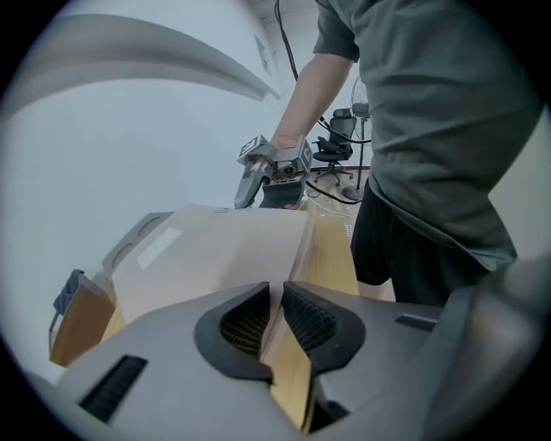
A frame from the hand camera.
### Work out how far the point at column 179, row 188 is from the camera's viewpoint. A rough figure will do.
Roughly 49 centimeters from the viewpoint.

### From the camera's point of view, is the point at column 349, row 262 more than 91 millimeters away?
Yes.

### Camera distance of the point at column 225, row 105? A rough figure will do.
Close to 72 centimeters.

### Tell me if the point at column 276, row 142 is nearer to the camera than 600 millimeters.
Yes.

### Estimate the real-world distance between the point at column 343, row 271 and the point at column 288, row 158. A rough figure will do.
About 21 centimeters apart.

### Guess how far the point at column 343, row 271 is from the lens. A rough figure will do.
About 17 centimeters.

